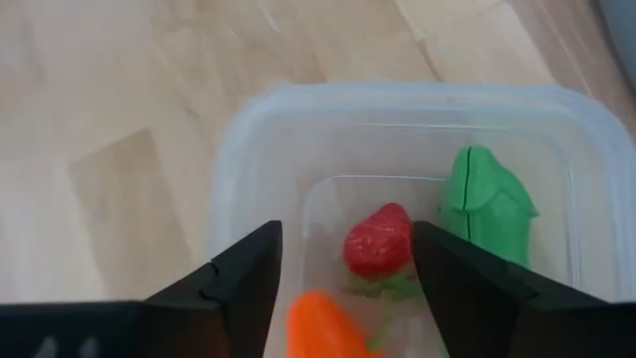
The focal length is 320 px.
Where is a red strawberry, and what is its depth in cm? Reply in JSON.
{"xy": [379, 254], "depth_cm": 12.3}
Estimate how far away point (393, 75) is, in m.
0.154
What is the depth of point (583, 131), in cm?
13.9
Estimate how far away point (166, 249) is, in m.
0.159
